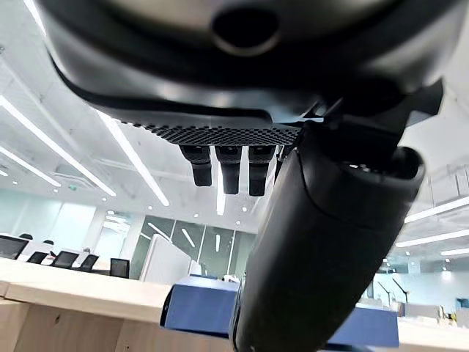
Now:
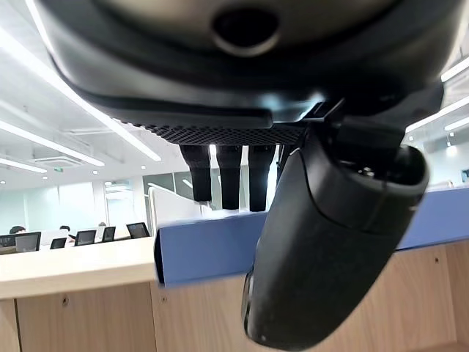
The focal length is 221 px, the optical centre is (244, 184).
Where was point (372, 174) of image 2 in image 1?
on the gripper
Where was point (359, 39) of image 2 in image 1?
on the gripper
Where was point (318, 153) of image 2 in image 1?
on the gripper
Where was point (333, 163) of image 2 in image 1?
on the gripper
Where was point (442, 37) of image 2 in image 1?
on the gripper
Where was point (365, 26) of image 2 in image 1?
on the gripper
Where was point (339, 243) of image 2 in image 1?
on the gripper
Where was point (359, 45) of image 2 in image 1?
on the gripper
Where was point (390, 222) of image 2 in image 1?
on the gripper
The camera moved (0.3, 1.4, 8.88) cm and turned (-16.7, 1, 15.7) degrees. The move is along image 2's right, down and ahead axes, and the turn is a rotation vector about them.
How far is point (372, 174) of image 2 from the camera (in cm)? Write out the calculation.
In image 1: it moves with the camera, so can't triangulate
Depth by eye ≈ 5.7 cm
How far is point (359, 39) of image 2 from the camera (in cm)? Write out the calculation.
In image 1: it moves with the camera, so can't triangulate
Depth by eye ≈ 4.4 cm
